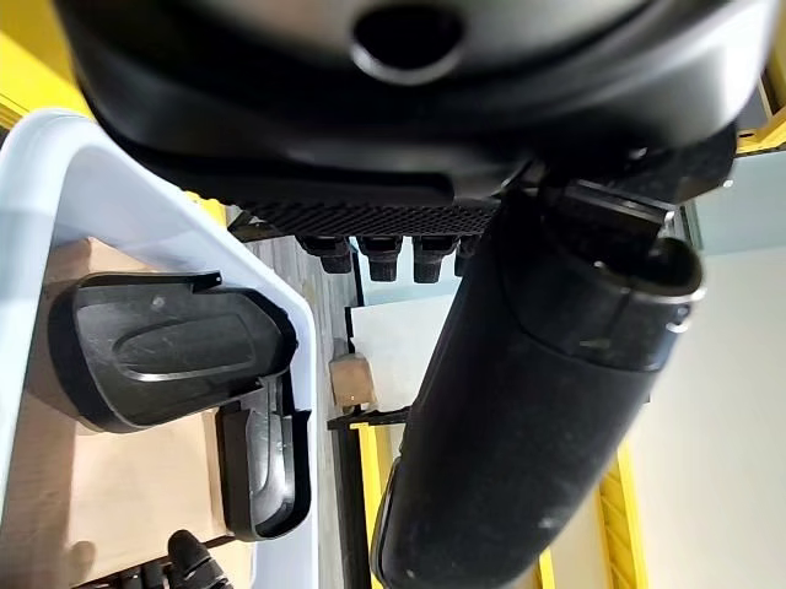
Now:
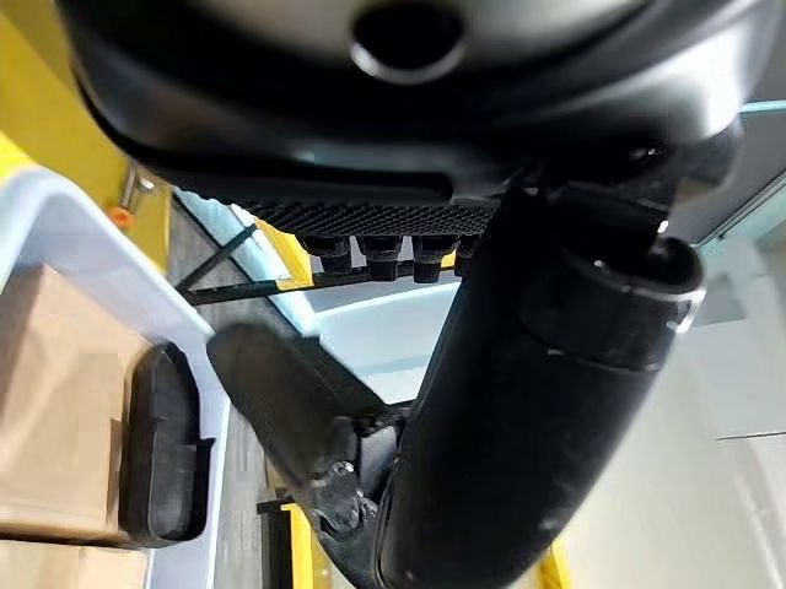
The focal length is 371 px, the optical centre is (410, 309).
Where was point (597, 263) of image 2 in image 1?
on the gripper
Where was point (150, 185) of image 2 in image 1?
hidden
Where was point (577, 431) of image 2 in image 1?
on the gripper
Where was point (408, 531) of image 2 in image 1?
on the gripper
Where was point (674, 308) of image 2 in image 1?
on the gripper
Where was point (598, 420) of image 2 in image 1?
on the gripper
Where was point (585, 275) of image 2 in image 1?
on the gripper
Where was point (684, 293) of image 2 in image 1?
on the gripper
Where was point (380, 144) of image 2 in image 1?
on the gripper
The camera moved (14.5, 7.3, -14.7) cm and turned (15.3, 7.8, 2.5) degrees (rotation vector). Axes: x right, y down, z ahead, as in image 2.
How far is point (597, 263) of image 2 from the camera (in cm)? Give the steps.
Match in image 1: it moves with the camera, so can't triangulate
Depth ≈ 5.6 cm
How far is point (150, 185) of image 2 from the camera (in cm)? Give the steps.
Match in image 1: hidden, so can't triangulate
Depth ≈ 94.5 cm
